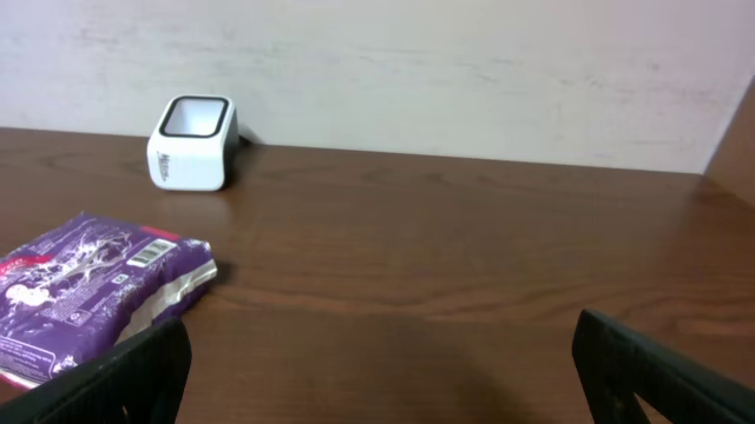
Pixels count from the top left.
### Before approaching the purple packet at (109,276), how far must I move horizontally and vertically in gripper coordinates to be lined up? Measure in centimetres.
Shift 17.9 centimetres left and 7.5 centimetres down.

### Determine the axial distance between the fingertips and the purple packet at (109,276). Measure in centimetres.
Around 14.0 centimetres forward.

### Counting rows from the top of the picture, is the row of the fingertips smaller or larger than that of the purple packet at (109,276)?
The row number is larger for the fingertips.

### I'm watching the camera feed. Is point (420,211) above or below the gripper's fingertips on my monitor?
In the photo, point (420,211) is above the gripper's fingertips.

